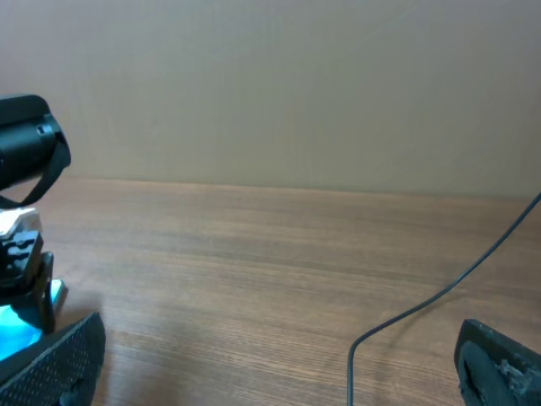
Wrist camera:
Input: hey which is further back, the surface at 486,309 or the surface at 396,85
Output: the surface at 396,85
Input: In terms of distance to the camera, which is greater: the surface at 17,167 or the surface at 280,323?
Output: the surface at 280,323
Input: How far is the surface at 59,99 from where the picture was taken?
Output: around 28.6 in
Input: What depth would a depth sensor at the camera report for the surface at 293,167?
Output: around 25.3 in
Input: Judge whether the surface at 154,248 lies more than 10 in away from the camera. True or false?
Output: true
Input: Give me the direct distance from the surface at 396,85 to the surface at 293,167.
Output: around 8.4 in
